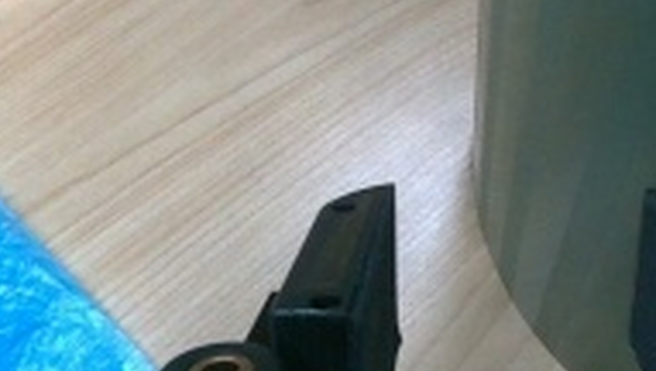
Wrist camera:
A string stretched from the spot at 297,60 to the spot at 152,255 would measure 0.071 m.
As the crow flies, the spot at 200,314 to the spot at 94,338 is 0.023 m.
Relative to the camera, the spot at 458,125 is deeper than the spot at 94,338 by 0.032 m.
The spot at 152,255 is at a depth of 0.185 m.
